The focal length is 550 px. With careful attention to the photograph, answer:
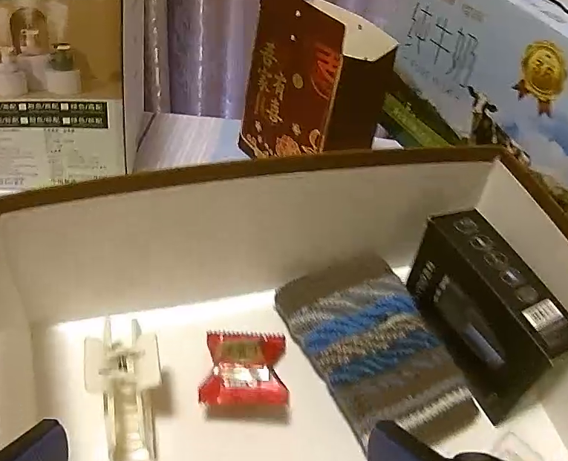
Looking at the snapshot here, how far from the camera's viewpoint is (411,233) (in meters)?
0.389

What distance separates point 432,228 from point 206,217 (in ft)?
0.482

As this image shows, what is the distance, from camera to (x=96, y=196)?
276 mm

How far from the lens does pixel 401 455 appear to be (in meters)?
0.115

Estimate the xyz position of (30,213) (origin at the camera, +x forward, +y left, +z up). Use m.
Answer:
(0.265, 0.130, 0.011)

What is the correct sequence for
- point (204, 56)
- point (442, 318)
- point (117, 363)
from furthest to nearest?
point (204, 56) → point (442, 318) → point (117, 363)

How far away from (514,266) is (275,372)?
16.8 centimetres

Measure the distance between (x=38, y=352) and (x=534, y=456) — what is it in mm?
329

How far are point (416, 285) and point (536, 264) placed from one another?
8.7 cm

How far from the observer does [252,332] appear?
0.360m

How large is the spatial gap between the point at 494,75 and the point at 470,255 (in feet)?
0.577

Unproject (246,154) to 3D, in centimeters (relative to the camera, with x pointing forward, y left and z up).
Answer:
(49.1, 3.2, 6.8)

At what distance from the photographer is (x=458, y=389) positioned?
32.6cm

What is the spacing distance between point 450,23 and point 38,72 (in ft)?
1.094

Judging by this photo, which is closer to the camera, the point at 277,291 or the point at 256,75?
the point at 277,291

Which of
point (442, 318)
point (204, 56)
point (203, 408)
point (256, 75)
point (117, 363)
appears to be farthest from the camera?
point (204, 56)

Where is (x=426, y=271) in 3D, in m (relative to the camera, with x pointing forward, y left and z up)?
(0.367, -0.097, -0.026)

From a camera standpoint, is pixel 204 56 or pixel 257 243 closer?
pixel 257 243

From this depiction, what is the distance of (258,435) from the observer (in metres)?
0.307

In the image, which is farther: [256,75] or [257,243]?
[256,75]

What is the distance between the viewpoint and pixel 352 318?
0.350m

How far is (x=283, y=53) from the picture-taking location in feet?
1.336

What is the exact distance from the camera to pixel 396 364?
1.086ft
